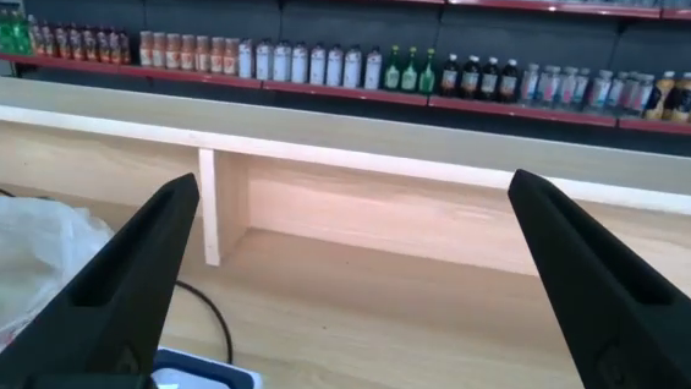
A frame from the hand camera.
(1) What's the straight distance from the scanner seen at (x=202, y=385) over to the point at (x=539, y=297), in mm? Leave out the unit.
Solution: 383
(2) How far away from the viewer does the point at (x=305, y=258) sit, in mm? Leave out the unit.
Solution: 492
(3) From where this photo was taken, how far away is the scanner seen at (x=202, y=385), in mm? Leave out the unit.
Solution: 265
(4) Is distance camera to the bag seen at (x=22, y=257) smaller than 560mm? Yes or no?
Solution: Yes
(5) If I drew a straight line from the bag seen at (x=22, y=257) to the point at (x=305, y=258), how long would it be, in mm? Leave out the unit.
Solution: 312
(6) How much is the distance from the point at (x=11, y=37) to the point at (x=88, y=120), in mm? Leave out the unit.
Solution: 2020
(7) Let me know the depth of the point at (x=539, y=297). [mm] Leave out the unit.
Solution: 473
